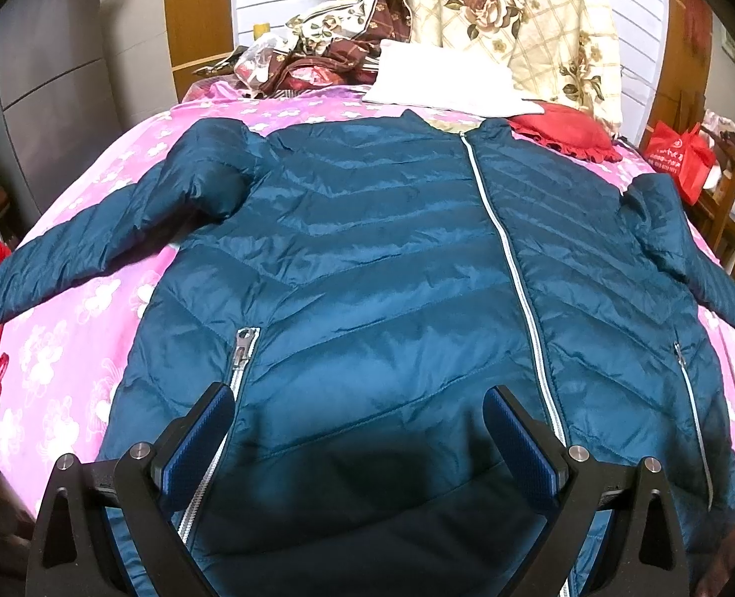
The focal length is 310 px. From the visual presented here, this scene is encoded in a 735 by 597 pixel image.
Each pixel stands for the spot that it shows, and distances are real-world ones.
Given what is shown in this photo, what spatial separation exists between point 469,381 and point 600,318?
0.131 metres

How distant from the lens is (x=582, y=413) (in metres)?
0.135

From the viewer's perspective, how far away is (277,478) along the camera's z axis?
0.398ft

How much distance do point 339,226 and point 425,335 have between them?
0.120 m

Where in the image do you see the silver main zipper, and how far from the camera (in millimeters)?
[514, 274], 215 millimeters

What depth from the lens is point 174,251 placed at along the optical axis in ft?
0.803

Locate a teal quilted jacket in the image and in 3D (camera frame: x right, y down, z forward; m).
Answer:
[372, 289], at (0.003, -0.005, 0.186)

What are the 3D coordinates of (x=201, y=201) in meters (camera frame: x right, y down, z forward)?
(-0.133, -0.079, 0.214)

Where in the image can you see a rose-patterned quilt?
[522,30]

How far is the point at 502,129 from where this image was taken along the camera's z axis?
40.5 centimetres

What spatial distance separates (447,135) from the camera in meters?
0.397

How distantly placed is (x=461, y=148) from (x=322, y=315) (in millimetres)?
327

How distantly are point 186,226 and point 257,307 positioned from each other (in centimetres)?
12.9

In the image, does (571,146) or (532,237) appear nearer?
(532,237)

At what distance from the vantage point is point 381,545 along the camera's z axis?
0.101m

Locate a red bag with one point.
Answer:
(679, 154)

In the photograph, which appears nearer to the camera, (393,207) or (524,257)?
(524,257)

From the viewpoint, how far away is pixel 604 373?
15.5 centimetres

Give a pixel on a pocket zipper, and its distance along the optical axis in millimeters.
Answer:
(240, 351), 164 millimeters

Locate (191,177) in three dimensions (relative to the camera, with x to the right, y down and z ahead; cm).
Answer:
(-14.4, -10.1, 21.1)

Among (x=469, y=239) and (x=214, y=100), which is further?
(x=214, y=100)

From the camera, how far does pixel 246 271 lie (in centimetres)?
20.1

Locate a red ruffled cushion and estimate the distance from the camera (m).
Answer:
(567,132), 0.532 m
